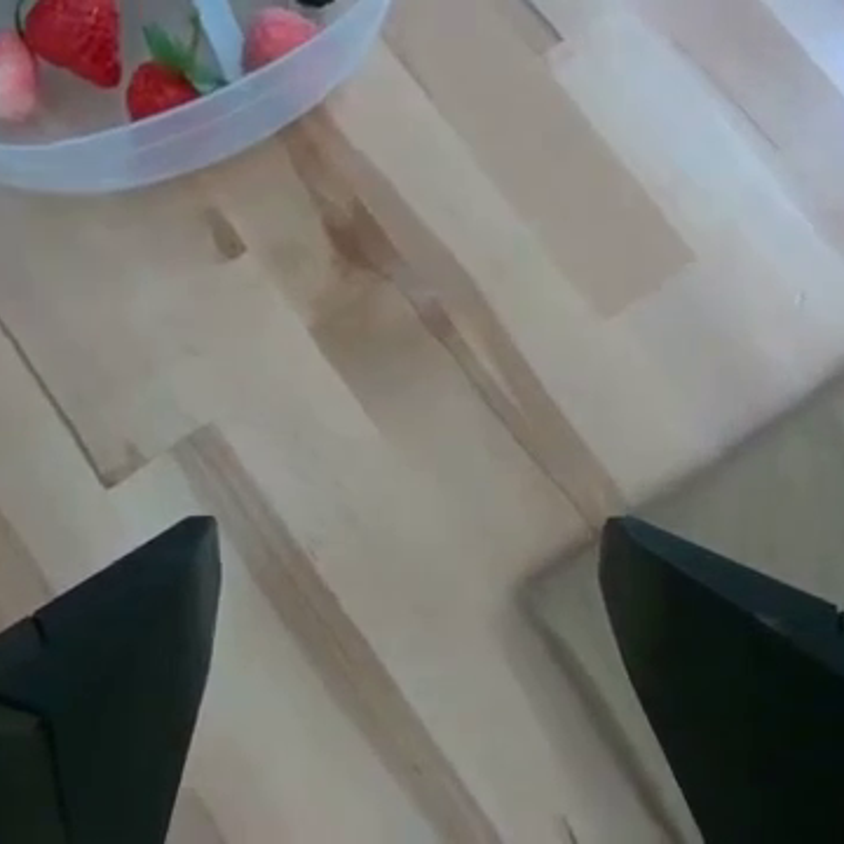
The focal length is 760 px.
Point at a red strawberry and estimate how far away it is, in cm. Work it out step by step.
Position in the image: (59, 38)
Endpoints: (26, 43), (118, 43)
Apparent size = 118 - 26 = 92 px
Actual size ~ 3.0 cm
Distance from the camera = focal length * actual size / apparent size = 760 * 3.0 / 92 = 24.8 cm
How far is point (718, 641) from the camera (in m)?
0.079
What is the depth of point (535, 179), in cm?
28.3
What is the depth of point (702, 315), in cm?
27.6
